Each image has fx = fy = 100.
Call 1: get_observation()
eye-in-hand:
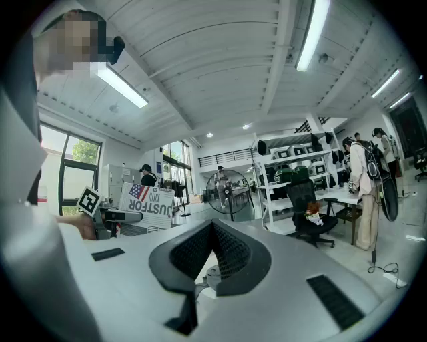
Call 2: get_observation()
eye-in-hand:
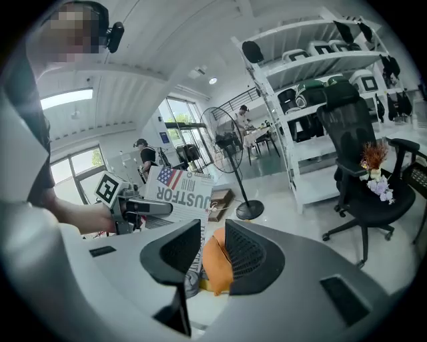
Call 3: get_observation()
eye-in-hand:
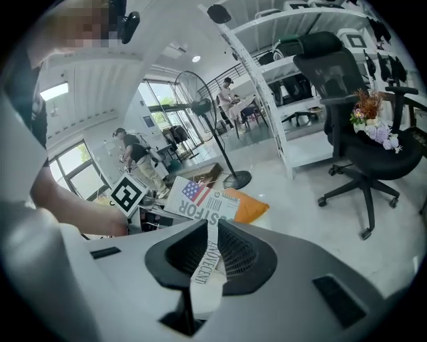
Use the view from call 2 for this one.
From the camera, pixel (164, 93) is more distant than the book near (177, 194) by 5.4 feet.
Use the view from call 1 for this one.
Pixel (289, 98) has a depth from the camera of 5.9 feet.
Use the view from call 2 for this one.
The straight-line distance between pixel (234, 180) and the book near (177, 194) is 6.0 feet.
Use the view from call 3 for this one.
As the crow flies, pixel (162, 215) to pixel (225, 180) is 4.4 feet.
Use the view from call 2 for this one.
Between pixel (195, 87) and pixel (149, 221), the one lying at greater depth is pixel (195, 87).
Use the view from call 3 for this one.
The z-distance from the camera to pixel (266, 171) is 4.1 feet.
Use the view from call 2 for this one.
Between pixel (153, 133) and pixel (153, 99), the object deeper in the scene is pixel (153, 133).
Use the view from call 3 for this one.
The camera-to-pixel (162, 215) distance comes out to 0.6 feet.
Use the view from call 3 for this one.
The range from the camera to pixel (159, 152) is 9.8 feet.
